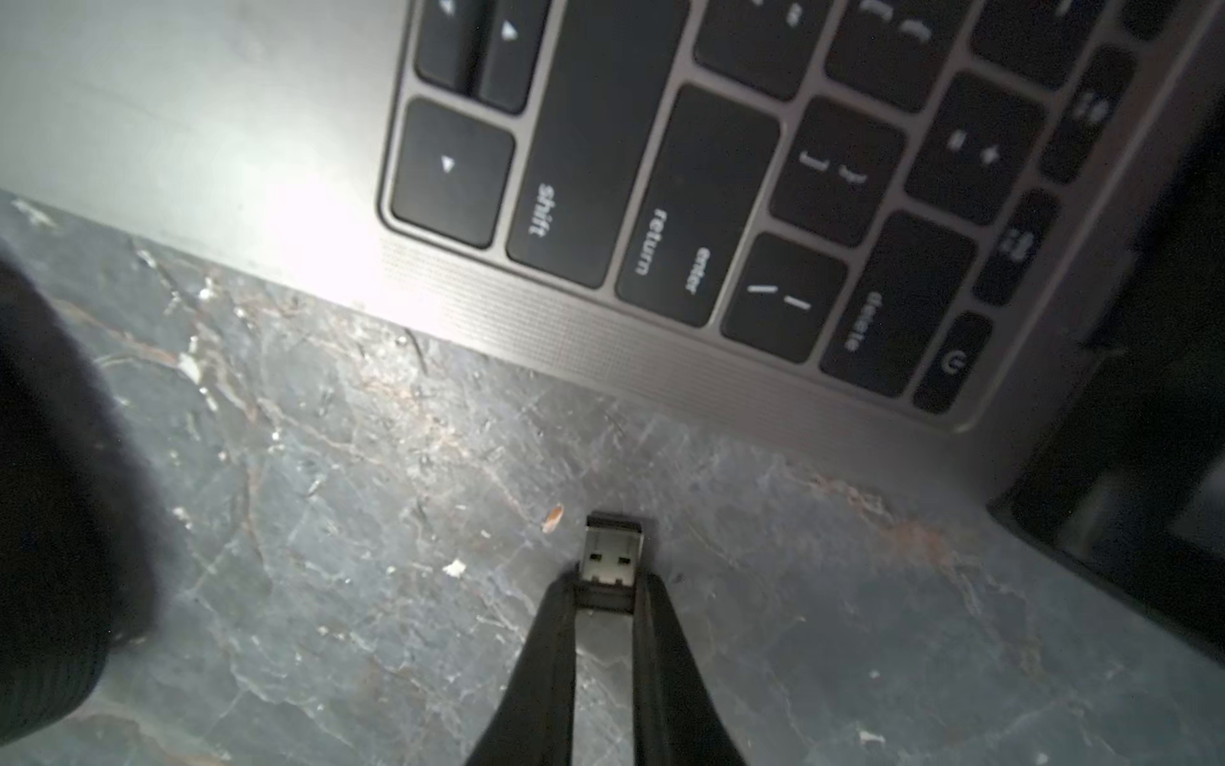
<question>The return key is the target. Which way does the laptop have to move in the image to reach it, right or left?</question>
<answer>right</answer>
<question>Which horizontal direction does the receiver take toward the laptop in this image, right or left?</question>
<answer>left</answer>
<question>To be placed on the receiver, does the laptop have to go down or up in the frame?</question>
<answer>down</answer>
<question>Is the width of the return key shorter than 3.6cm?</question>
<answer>yes</answer>
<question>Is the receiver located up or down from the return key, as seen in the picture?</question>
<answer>down</answer>
